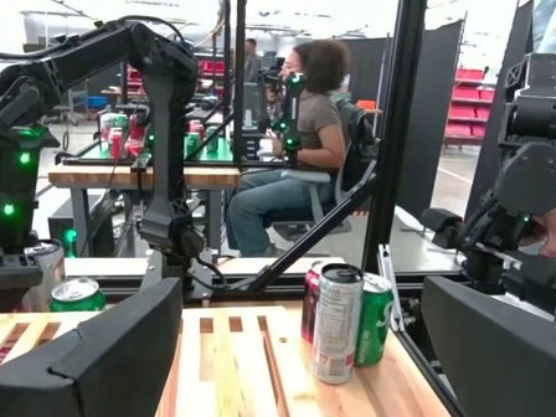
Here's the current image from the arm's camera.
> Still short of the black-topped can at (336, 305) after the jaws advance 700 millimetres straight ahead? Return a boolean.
false
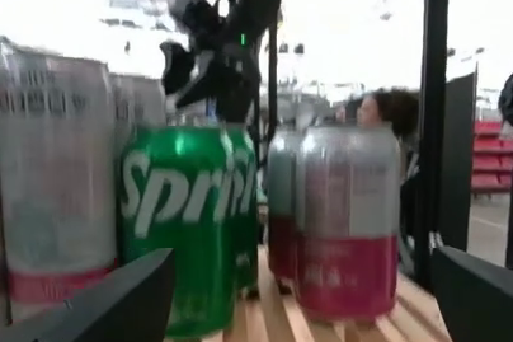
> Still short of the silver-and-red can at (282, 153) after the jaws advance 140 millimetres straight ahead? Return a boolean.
true
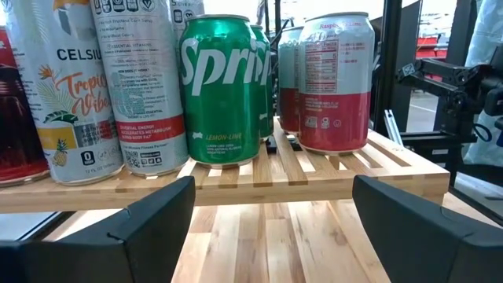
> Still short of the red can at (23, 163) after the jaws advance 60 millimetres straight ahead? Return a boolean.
true
